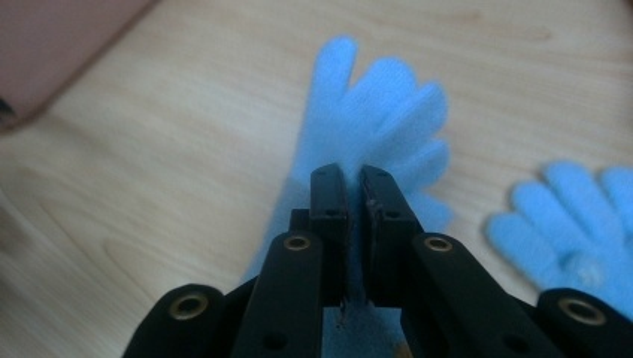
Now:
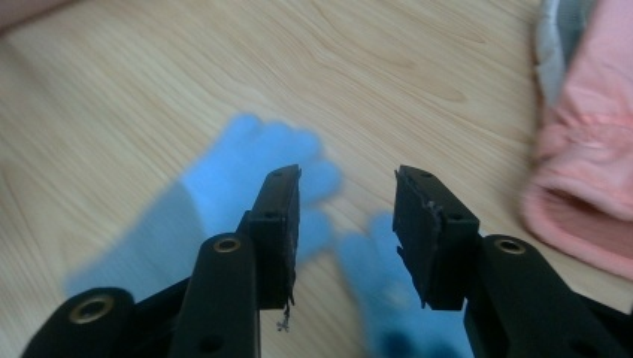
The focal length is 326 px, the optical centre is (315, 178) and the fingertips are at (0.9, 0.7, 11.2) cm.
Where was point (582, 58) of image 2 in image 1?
out of view
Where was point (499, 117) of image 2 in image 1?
[599, 42]
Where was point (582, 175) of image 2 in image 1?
out of view
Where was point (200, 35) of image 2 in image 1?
[242, 47]
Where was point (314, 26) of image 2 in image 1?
[356, 3]
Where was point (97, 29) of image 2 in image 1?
[134, 73]
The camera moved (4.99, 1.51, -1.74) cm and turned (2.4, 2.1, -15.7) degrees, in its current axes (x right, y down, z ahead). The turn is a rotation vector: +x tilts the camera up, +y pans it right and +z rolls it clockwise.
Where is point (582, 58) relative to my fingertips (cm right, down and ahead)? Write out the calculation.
Same point in image 1: out of view, so can't triangulate
Depth by eye ≈ 18.0 cm
Right of the camera ≈ 14.9 cm
Down from the camera ≈ -6.7 cm
From the fingertips = (right, down, depth) - fingertips = (14.9, -6.7, 18.0) - (0.9, 0.7, 11.2) = (14.0, -7.4, 6.8) cm
Between the fingers? no
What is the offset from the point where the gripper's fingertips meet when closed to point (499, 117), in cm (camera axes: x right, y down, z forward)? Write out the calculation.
Same point in image 1: (599, 42)
Lens distortion: small
Without the rotation = (599, 42) rotated by (-2.4, -2.1, 15.7) degrees = (599, 138)
Shift in x = 599 - 499 = 100 px
Pixels from centre = 599 - 315 = 284 px
Depth = (focal length × move right - pixels from centre × move ahead) / shift = (326 × 4.99 - 284 × (-1.74)) / 100 = (1626.74 - (-494.16)) / 100 = 2120.9 / 100 = 21.2 cm
Right of the camera = (x - centre x) × depth / focal length = (499 - 315) × 21.2 / 326 = 12.0 cm
Down from the camera = (y - centre y) × depth / focal length = (117 - 178) × 21.2 / 326 = -4.0 cm
From the fingertips = (right, down, depth) - fingertips = (12.0, -4.0, 21.2) - (0.9, 0.7, 11.2) = (11.1, -4.7, 10.0) cm
Between the fingers? no
